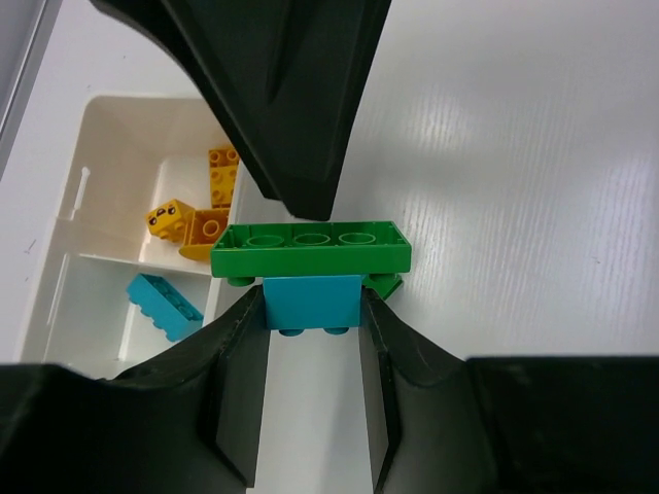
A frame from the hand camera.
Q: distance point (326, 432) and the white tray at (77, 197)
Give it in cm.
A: approx. 26.3 cm
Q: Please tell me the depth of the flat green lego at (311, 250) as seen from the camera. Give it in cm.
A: approx. 12.6 cm
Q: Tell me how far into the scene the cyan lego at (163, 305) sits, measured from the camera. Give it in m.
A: approx. 0.319 m
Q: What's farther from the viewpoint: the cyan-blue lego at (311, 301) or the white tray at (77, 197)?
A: the white tray
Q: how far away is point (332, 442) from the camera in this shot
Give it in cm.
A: approx. 31.0 cm
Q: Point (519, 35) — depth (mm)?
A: approx. 333 mm
